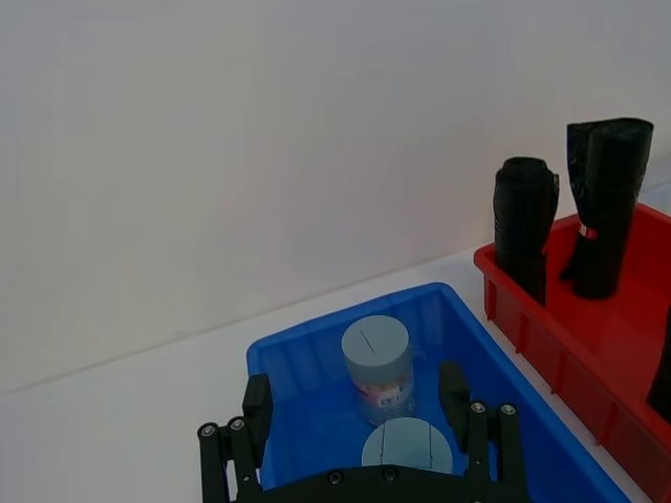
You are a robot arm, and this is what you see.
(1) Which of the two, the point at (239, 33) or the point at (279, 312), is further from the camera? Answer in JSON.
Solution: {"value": "point at (279, 312)"}
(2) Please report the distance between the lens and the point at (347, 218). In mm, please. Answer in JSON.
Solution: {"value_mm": 434}
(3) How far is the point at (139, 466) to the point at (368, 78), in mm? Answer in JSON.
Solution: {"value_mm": 385}
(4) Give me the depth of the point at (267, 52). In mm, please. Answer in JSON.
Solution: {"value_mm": 337}
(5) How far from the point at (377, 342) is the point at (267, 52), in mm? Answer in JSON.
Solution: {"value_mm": 246}
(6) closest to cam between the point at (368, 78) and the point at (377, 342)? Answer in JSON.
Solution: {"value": "point at (377, 342)"}
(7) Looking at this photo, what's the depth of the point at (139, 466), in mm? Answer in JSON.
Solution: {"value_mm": 338}
